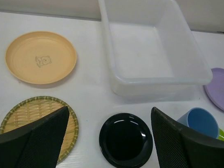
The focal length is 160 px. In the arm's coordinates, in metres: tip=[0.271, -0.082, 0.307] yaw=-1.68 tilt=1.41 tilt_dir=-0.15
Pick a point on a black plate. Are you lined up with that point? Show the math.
Black plate: at (126, 140)
Going straight down, the gripper lands at: (83, 156)
Offset right in the image ≈ 0.110 m
Offset up in the image ≈ 0.044 m
Image right, in the arm's axes = (cos(yaw), sin(yaw)) = (cos(-1.68), sin(-1.68)) = (-0.109, -0.994)
Image up, in the arm's axes = (-sin(yaw), cos(yaw)) = (0.994, -0.109)
Move = offset right × image right + offset up × image up = 0.110 × (-0.109, -0.994) + 0.044 × (0.994, -0.109) = (0.032, -0.114) m
Target = tip + move = (0.271, -0.082) + (0.032, -0.114) = (0.303, -0.196) m
Distance to move = √(0.032² + (-0.114)²) = 0.118 m
Lined up (within 0.02 m)? 0.118 ≥ 0.02, so no
